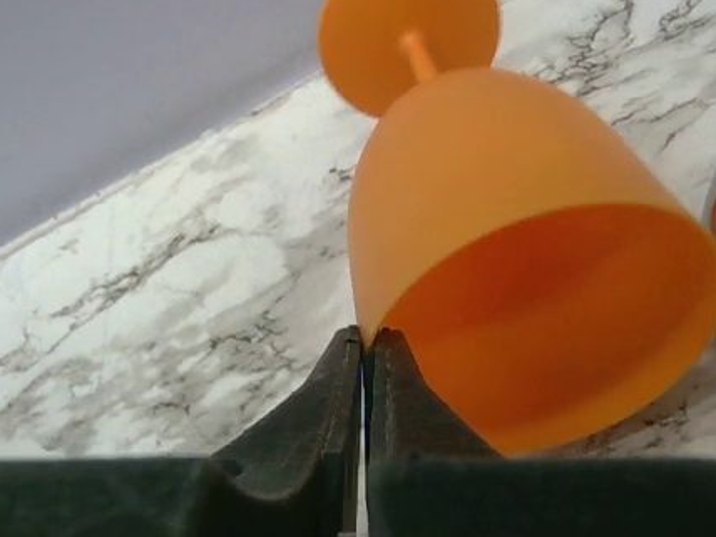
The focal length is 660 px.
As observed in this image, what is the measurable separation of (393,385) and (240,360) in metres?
0.161

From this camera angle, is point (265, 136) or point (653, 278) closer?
point (653, 278)

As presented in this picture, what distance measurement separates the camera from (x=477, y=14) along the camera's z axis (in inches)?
9.20

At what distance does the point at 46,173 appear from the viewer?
393mm

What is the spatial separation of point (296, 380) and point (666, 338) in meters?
0.133

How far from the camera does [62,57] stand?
0.346 metres

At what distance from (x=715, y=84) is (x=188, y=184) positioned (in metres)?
0.253

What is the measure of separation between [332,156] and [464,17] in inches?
3.85

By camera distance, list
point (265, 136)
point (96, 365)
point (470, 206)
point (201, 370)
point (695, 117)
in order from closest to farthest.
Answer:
point (470, 206) → point (695, 117) → point (201, 370) → point (96, 365) → point (265, 136)

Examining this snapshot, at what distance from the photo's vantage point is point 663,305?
6.05 inches

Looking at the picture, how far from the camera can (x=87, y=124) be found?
377mm

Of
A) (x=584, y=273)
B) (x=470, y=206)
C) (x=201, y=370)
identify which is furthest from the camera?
(x=201, y=370)

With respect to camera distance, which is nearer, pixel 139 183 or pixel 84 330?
pixel 84 330

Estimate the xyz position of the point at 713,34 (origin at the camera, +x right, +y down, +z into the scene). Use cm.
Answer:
(13.6, -9.0, 23.9)

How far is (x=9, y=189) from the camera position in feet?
1.303

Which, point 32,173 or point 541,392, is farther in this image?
point 32,173

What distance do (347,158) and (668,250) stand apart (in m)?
0.177

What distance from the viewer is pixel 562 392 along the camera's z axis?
16.6 centimetres

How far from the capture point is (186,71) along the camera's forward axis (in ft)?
1.189

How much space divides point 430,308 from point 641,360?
54 millimetres

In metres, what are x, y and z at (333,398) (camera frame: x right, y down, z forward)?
(-0.004, 0.020, 0.104)

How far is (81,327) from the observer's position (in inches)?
12.79

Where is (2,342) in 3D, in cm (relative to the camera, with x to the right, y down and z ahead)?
(-18.4, 3.8, 35.1)
